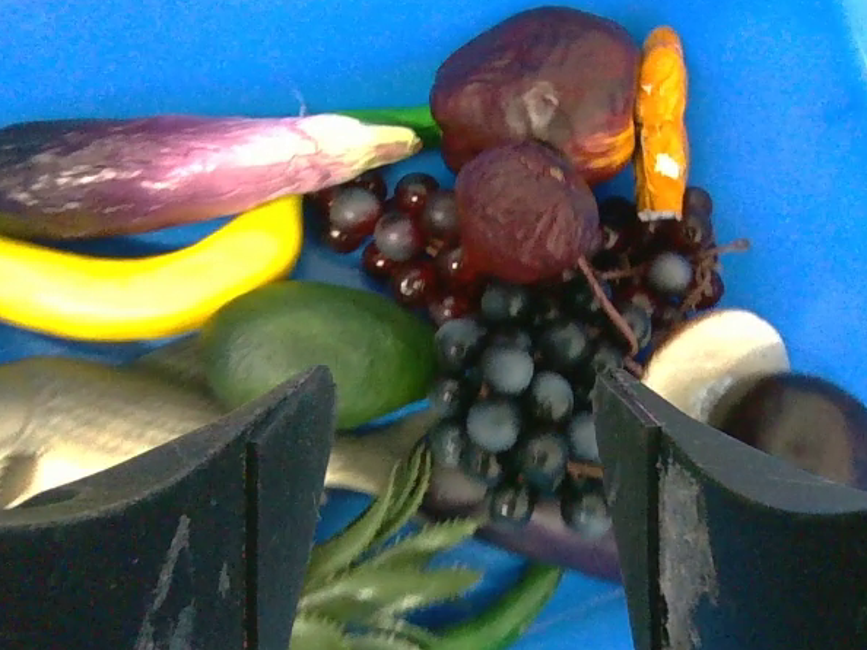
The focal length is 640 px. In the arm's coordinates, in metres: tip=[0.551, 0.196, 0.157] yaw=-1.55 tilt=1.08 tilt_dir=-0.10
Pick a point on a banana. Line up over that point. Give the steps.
Banana: pixel (73, 297)
Going straight down, the gripper lands at: (418, 400)
Offset right in the image ~ -0.127 m
Offset up in the image ~ 0.037 m
Image right, in the arm's axes = (cos(yaw), sin(yaw)) = (cos(-1.55), sin(-1.55)) = (0.021, -1.000)
Image up, in the arm's axes = (-sin(yaw), cos(yaw)) = (1.000, 0.021)
Move = offset right * image right + offset up * image up = -0.127 * (0.021, -1.000) + 0.037 * (1.000, 0.021) = (0.034, 0.128) m
Target = tip + move = (0.551, 0.196) + (0.034, 0.128) = (0.585, 0.324) m
Length of the move = sqrt(0.034**2 + 0.128**2) = 0.132 m
Lined up before the move (within 0.02 m)? 0.132 >= 0.02, so no
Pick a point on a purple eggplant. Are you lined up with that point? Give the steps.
Purple eggplant: pixel (82, 177)
Going straight down, the gripper lands at: (418, 400)
Offset right in the image ~ -0.121 m
Offset up in the image ~ 0.077 m
Image right, in the arm's axes = (cos(yaw), sin(yaw)) = (cos(-1.55), sin(-1.55)) = (0.021, -1.000)
Image up, in the arm's axes = (-sin(yaw), cos(yaw)) = (1.000, 0.021)
Move = offset right * image right + offset up * image up = -0.121 * (0.021, -1.000) + 0.077 * (1.000, 0.021) = (0.074, 0.123) m
Target = tip + move = (0.551, 0.196) + (0.074, 0.123) = (0.625, 0.319) m
Length of the move = sqrt(0.074**2 + 0.123**2) = 0.144 m
Lined up (within 0.02 m)? 0.144 >= 0.02, so no
